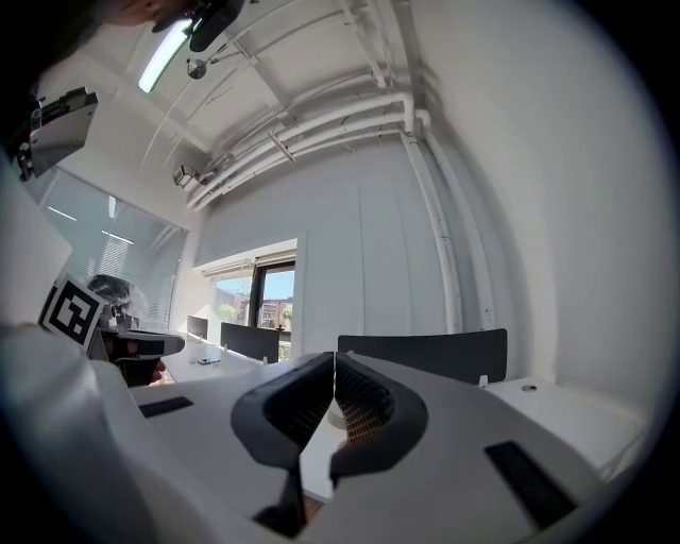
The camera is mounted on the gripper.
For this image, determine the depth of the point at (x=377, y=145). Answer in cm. 133.9 cm
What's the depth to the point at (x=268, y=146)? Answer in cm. 132.2 cm
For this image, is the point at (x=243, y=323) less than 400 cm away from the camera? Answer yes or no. yes
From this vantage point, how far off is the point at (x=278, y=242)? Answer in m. 1.408 m
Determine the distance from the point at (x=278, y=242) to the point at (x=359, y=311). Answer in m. 0.947 m
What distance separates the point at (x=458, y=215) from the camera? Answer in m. 0.923 m
